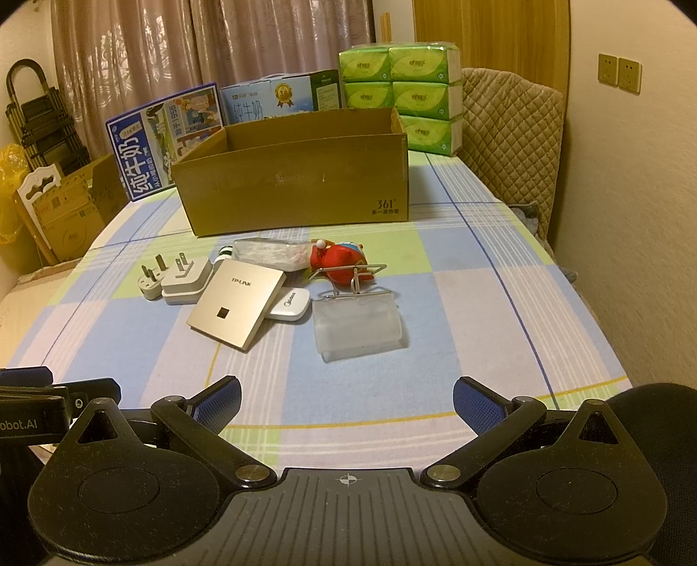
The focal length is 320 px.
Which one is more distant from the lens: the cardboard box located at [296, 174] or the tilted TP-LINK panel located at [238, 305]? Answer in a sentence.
Of the cardboard box located at [296, 174] and the tilted TP-LINK panel located at [238, 305], the one farther from the camera is the cardboard box.
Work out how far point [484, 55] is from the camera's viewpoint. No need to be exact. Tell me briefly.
The depth of point [484, 55] is 25in.
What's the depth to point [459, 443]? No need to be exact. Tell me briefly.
The scene depth at point [459, 443] is 8in.
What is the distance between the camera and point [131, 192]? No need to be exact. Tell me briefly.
The distance from the camera to point [131, 192] is 25in.
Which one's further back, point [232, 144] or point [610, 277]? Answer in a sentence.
Between point [232, 144] and point [610, 277], the more distant from the lens is point [610, 277].
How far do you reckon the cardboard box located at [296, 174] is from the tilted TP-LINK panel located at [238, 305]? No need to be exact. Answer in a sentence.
The segment joining the cardboard box located at [296, 174] and the tilted TP-LINK panel located at [238, 305] has a length of 8in.
